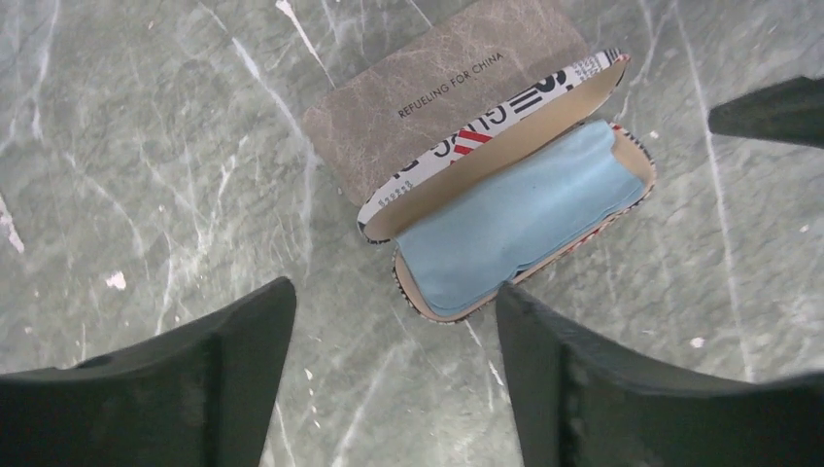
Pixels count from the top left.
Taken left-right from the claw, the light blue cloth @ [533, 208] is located 7.7 centimetres to the right.
